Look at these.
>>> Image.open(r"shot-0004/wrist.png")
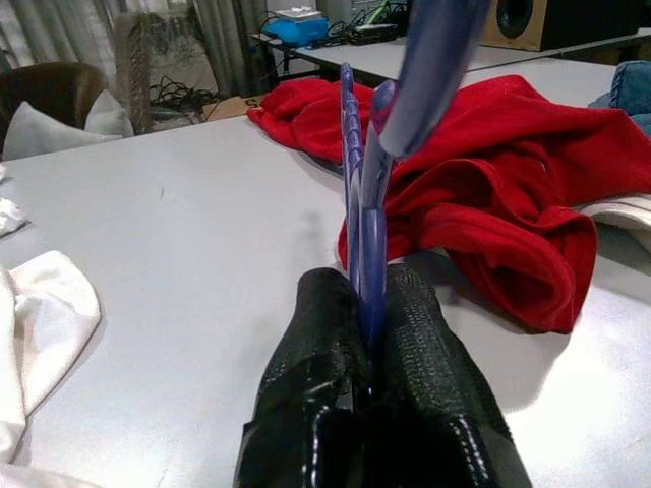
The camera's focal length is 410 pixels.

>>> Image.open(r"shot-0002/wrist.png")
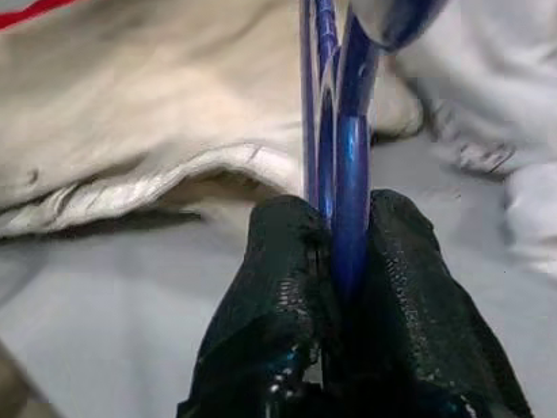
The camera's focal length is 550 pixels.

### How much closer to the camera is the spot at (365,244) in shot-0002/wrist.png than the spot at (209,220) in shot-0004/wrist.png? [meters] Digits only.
0.308

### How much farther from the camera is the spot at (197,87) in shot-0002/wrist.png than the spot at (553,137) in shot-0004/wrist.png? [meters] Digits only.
0.083

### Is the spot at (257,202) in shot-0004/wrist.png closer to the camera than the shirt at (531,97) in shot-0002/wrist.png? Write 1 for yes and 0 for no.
0

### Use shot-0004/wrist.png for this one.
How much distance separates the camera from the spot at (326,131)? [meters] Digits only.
0.471

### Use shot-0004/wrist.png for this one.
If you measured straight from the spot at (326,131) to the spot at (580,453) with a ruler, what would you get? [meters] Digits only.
0.384

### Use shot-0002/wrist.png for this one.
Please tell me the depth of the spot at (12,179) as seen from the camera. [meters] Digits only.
0.296

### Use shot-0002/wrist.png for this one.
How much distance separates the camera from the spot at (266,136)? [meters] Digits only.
0.281

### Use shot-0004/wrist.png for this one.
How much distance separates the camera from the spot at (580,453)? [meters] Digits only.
0.165

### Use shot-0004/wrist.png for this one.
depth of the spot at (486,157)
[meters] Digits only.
0.240

